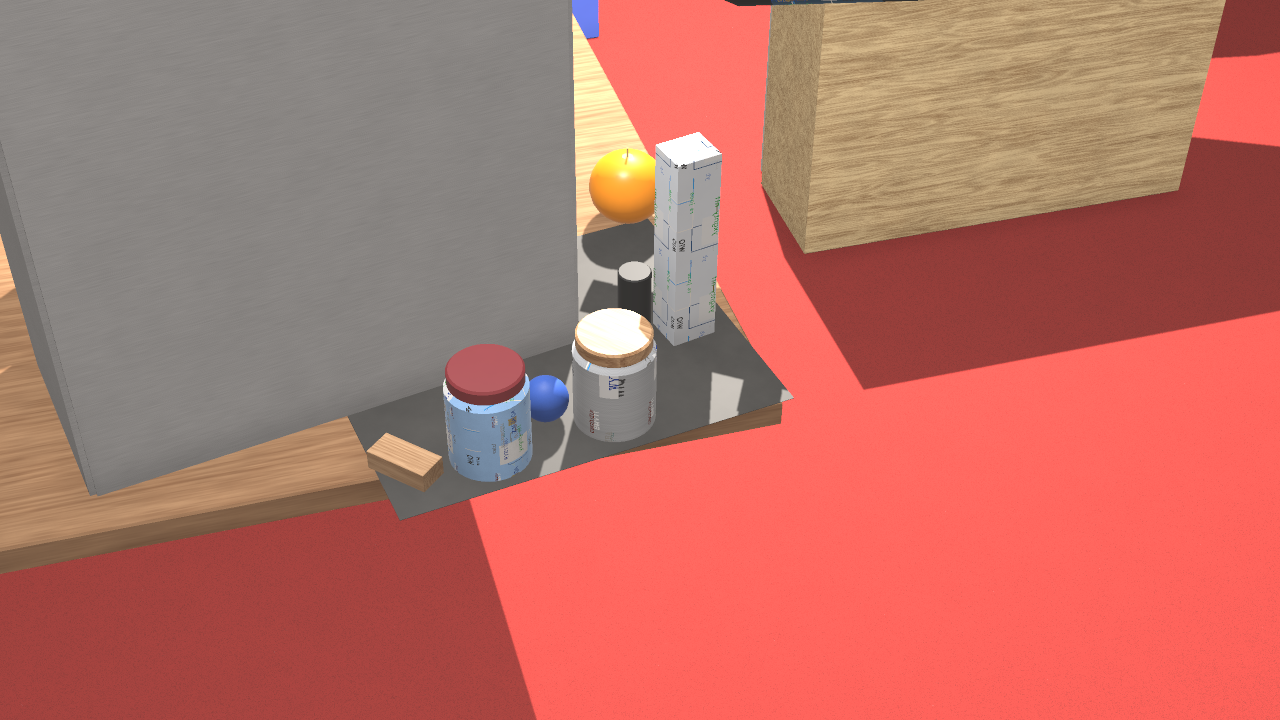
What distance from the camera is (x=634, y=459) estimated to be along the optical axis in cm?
241.1

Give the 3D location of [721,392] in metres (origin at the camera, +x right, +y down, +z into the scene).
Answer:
(0.076, 0.030, 1.586)

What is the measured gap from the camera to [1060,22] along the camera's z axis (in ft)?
8.668

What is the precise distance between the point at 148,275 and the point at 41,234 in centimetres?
9.6

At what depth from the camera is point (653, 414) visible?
1536mm

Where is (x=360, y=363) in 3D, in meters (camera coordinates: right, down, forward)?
(-0.251, 0.003, 1.529)

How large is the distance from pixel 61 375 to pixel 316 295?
21.8cm

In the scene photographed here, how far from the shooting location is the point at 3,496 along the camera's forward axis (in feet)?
4.838

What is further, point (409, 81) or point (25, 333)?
point (25, 333)

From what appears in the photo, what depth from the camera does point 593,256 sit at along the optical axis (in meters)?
1.750

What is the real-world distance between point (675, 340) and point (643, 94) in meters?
1.618

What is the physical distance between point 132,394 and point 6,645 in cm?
86.6

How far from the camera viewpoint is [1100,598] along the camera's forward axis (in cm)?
221.3

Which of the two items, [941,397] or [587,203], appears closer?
[587,203]

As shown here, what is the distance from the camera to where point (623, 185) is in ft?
5.722

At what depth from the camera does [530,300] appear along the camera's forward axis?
1.583m
